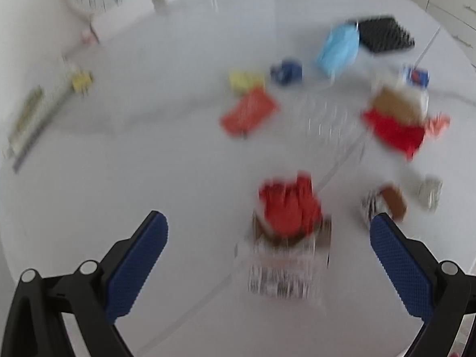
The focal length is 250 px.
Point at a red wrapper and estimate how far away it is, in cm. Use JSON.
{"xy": [291, 213], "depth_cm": 24.3}
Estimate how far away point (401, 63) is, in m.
0.403
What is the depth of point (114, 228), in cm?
27.7
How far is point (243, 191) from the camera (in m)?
0.297
